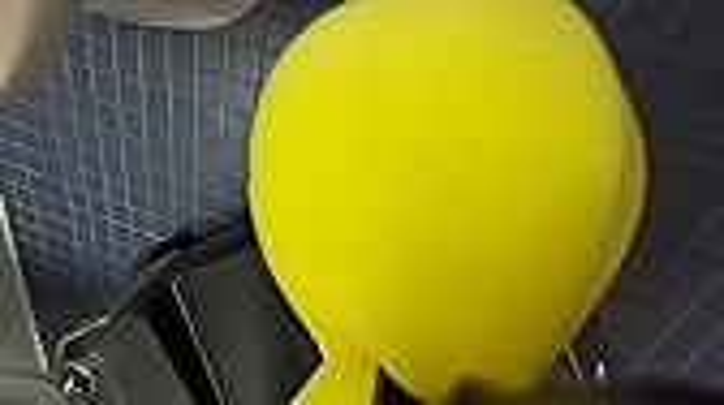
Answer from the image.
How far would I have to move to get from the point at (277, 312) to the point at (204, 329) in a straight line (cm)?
12.2 centimetres
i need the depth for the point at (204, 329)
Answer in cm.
46.9 centimetres
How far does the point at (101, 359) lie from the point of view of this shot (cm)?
49.9 centimetres
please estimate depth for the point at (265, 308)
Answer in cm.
42.0 centimetres
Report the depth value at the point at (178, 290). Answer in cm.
47.2 centimetres
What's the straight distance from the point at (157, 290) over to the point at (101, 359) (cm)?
13.6 centimetres
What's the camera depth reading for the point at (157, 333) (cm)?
44.7 centimetres
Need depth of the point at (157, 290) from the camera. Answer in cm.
47.3 centimetres
